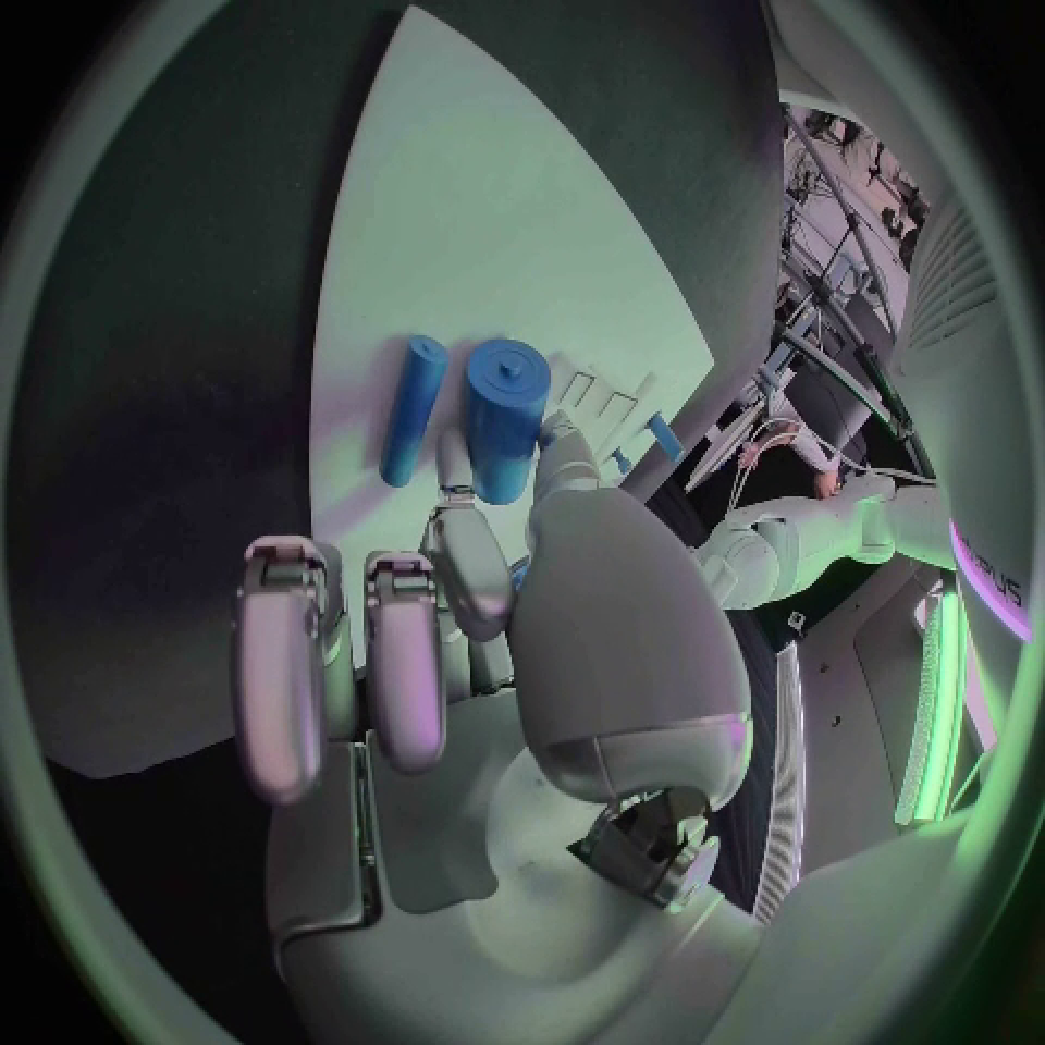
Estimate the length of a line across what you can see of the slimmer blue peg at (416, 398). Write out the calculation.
Actual span: about 5.0 cm
Endpoints: (394, 487), (431, 341)
Span in pixels = sqrt((431 - 394)^2 + (487 - 341)^2) = 151 px
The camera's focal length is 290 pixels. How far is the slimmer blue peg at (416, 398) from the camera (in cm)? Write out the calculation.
Distance = focal length * actual span / span in pixels = 290 * 5.0 / 151 = 9.6 cm
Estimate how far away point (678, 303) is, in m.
0.17
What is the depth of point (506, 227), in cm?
8.0
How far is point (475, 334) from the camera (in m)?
0.10
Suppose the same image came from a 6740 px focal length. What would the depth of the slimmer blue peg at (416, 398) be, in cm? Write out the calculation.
Distance = focal length * actual span / span in pixels = 6740 * 5.0 / 151 = 223.2 cm
